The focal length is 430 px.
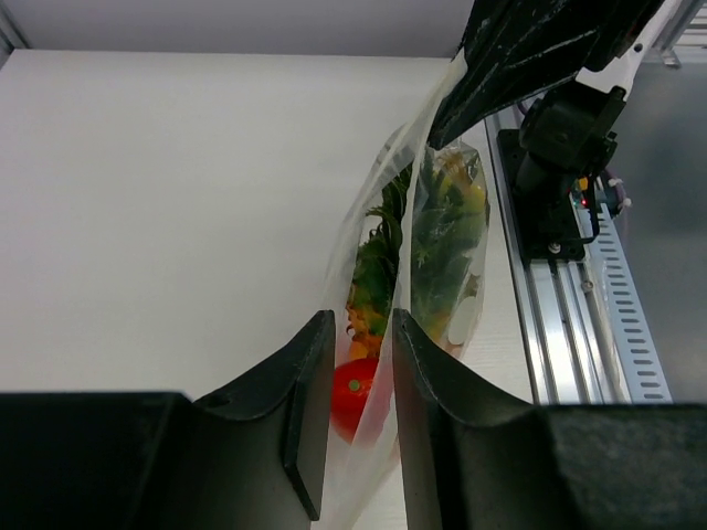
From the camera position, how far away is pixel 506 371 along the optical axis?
1.396 ft

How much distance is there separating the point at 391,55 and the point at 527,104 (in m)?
0.250

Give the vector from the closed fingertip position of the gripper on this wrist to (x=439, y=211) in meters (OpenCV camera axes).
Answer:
(0.040, -0.047, 0.074)

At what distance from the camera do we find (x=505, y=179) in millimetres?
542

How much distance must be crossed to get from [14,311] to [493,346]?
1.611ft

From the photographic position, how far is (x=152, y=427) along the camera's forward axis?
3.3 cm

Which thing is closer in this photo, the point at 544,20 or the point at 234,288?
the point at 544,20

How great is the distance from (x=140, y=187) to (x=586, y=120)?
495 millimetres

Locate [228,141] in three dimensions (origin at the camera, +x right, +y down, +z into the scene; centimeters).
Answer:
(-17.2, -16.2, 56.4)

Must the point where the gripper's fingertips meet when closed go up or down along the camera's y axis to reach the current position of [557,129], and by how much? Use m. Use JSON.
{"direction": "up", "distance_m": 0.150}

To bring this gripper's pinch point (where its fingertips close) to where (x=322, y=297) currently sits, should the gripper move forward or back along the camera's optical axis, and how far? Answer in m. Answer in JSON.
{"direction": "forward", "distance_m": 0.301}

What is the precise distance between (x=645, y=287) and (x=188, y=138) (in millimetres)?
583

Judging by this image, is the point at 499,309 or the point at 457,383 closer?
the point at 457,383

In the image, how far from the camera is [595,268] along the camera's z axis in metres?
0.481

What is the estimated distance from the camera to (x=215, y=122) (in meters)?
0.583

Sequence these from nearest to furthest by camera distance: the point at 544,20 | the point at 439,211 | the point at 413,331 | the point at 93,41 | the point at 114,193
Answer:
the point at 413,331 < the point at 544,20 < the point at 439,211 < the point at 114,193 < the point at 93,41

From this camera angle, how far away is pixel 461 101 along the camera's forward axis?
173 mm

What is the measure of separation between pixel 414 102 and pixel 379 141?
0.096 m

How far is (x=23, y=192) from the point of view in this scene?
51.6cm

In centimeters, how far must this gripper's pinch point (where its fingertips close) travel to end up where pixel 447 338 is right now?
10.8

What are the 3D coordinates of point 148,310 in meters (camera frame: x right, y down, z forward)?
(-0.217, 0.047, 0.442)

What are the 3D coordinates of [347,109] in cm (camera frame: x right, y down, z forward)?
(-1.6, -21.7, 59.9)

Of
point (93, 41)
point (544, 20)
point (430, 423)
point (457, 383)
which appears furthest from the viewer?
point (93, 41)

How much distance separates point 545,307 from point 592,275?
0.233ft

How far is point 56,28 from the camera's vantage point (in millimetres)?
677

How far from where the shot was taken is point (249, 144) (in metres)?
0.563

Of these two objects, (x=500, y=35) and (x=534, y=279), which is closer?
(x=500, y=35)
